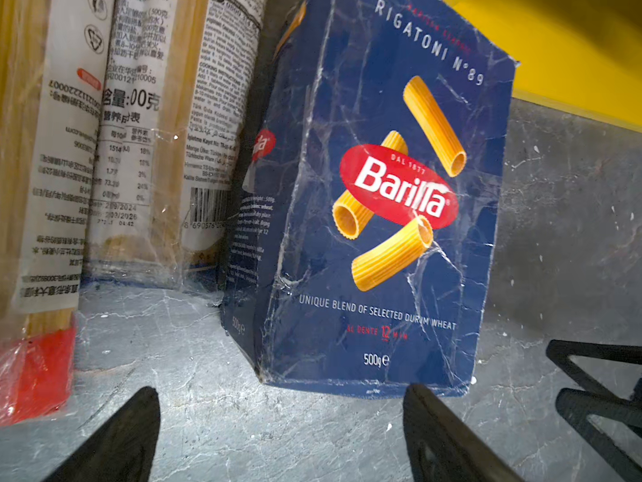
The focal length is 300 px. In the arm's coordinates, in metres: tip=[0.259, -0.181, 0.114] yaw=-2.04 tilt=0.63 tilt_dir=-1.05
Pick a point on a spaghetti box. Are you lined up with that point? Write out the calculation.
Spaghetti box: pixel (362, 246)
Spot straight below the gripper: (247, 367)
Gap right in the picture ≈ 0.060 m
Gap up in the picture ≈ 0.047 m
Picture right, in the arm's axes = (cos(yaw), sin(yaw)) = (cos(-2.04), sin(-2.04)) = (-0.452, -0.892)
Picture up, in the arm's axes = (-sin(yaw), cos(yaw)) = (0.892, -0.452)
Move = gap right × picture right + gap up × picture up = 0.060 × (-0.452, -0.892) + 0.047 × (0.892, -0.452) = (0.015, -0.075) m
New position = tip + move = (0.259, -0.181) + (0.015, -0.075) = (0.274, -0.256) m
Distance to move = √(0.015² + (-0.075)²) = 0.076 m
Lined up (within 0.02 m)? 0.076 ≥ 0.02, so no
